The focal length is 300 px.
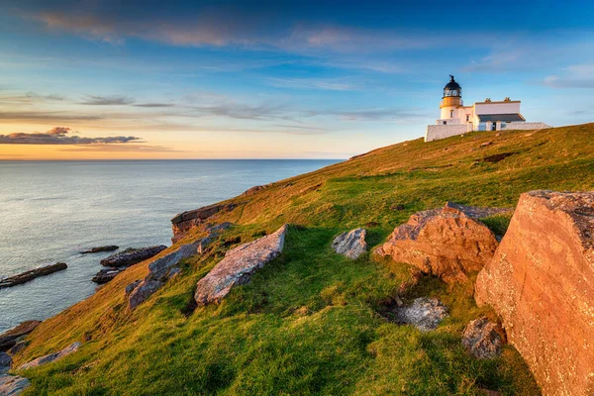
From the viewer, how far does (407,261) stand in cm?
1530

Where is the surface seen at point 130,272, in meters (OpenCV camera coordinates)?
(-20.22, 9.06, 36.75)

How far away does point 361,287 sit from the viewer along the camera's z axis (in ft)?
48.4

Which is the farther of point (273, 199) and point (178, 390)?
point (273, 199)

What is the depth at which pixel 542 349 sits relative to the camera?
8141mm

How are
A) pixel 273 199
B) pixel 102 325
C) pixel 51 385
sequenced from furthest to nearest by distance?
1. pixel 273 199
2. pixel 102 325
3. pixel 51 385

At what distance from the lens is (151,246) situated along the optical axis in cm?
6450

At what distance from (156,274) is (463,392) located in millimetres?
20241

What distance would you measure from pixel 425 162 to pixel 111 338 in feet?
179

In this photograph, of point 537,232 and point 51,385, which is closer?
point 537,232

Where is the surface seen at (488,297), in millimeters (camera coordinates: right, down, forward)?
(7023, 3647, 11117)

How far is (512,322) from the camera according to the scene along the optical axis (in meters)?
9.59

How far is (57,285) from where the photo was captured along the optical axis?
4788 centimetres

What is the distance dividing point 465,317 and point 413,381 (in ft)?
13.5

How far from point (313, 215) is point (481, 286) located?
1968 centimetres

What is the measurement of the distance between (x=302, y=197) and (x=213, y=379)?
3502 centimetres

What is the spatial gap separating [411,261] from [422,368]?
22.0 feet

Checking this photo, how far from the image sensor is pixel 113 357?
12.5 meters

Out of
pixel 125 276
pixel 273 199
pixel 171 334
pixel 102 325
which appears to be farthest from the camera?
pixel 273 199

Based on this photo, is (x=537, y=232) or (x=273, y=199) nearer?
(x=537, y=232)

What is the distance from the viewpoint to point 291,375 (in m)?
9.91

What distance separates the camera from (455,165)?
149 ft

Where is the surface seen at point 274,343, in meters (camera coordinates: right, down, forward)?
(-0.83, 5.43, 11.35)
